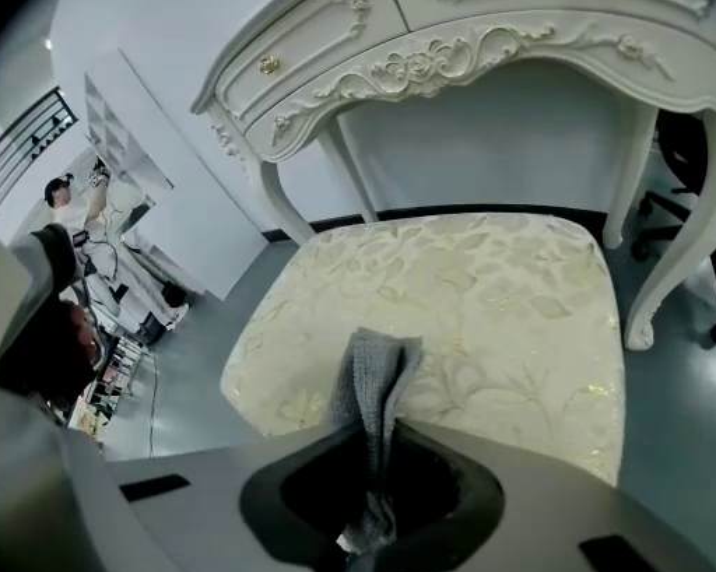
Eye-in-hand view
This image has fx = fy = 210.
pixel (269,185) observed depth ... 53.6 centimetres.
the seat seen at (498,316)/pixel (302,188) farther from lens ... Pixel (302,188).
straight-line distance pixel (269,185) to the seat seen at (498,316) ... 60.8 centimetres.
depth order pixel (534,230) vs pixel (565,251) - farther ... Pixel (534,230).
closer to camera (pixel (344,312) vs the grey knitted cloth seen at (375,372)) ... The grey knitted cloth seen at (375,372).
